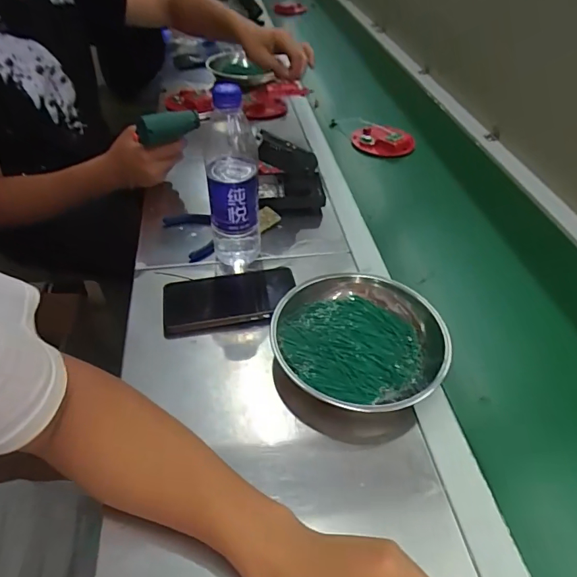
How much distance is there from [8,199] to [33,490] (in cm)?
58.7

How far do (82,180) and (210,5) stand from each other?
21.42 inches

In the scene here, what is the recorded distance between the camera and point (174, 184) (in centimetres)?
80.5

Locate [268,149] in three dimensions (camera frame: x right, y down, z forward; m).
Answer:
(-0.030, -0.209, 0.678)

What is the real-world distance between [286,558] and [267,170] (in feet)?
1.950

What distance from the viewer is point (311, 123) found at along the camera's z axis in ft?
3.332

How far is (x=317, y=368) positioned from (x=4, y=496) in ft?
1.298

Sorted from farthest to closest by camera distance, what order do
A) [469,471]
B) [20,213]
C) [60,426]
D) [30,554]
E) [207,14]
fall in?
[207,14]
[20,213]
[30,554]
[469,471]
[60,426]

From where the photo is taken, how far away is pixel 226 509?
33.5cm

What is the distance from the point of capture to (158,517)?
360mm

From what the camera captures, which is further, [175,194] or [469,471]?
[175,194]

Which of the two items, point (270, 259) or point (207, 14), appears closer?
point (270, 259)

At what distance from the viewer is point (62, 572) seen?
469mm

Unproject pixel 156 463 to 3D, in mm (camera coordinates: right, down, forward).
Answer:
(-103, 136, 351)

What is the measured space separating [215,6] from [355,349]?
91.9cm

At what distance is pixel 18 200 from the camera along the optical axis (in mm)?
875

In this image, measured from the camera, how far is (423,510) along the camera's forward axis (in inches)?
29.45

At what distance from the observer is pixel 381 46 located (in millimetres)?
1526

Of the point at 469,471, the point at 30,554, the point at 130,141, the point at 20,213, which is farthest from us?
the point at 20,213

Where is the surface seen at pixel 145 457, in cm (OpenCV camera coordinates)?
(-11.2, 13.2, 35.4)

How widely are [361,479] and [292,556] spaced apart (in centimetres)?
52.6

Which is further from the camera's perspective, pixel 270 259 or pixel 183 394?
pixel 270 259

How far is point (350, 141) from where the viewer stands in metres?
0.928
